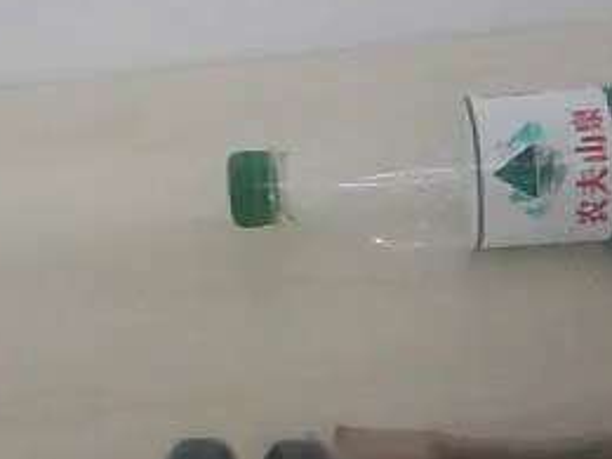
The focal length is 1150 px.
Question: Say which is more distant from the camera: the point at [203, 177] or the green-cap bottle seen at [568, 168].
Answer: The point at [203, 177] is farther.

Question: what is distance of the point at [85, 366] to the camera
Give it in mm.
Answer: 449 millimeters from the camera.

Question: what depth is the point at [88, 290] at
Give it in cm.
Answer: It's roughly 49.5 centimeters from the lens.

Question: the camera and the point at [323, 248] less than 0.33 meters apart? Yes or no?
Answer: no

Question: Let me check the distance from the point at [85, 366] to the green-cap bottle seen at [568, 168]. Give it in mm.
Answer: It comes to 205 millimeters.

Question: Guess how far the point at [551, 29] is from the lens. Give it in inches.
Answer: 26.5 inches from the camera.

